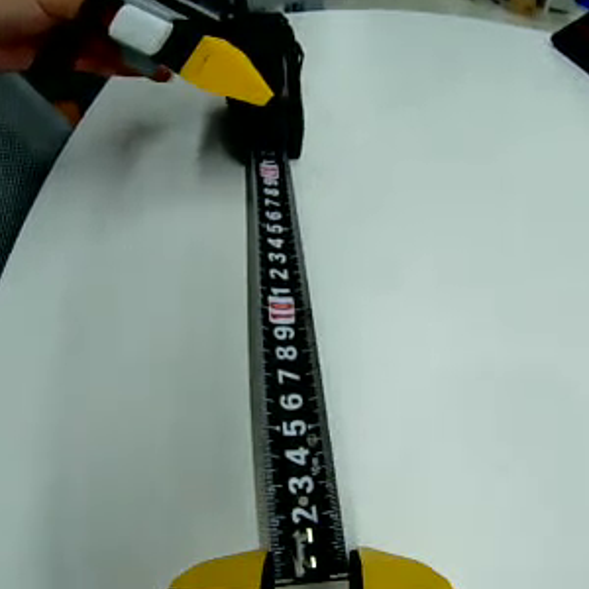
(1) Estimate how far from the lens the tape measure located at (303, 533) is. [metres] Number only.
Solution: 0.116
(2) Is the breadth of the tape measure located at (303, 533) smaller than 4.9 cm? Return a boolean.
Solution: true
